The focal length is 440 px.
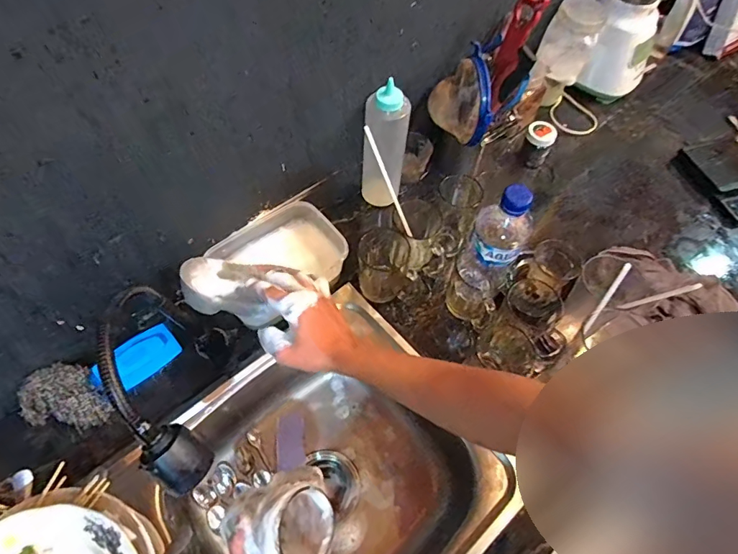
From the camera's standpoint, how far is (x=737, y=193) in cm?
88.1

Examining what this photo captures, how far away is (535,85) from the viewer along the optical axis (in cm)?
86.0

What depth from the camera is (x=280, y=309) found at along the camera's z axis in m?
0.517

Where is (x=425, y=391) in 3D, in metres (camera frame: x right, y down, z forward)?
(0.062, 0.125, 0.485)

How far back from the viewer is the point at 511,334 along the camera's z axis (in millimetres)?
626

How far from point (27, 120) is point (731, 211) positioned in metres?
1.116

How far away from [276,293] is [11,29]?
322 mm

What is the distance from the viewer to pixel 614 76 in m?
0.987

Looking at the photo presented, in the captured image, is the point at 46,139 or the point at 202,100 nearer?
the point at 46,139

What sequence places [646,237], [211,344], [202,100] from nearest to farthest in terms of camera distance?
[202,100] < [211,344] < [646,237]

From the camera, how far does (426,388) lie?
48.6 centimetres

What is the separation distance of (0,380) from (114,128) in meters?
0.382

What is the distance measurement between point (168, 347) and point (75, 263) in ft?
0.530

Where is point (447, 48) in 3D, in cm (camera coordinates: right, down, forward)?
(13.2, -38.6, 75.0)

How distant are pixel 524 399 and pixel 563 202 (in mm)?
543

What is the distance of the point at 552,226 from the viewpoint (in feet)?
2.756

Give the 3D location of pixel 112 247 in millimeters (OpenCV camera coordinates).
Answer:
(-312, -35, 541)

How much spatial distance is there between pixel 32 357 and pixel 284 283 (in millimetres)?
353

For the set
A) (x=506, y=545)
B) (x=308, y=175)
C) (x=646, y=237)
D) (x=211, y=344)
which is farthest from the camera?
(x=646, y=237)

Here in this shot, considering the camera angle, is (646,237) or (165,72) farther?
(646,237)

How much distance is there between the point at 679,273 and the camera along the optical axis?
77.4cm

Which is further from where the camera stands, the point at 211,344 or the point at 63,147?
the point at 211,344

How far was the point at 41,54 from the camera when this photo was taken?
35.8cm
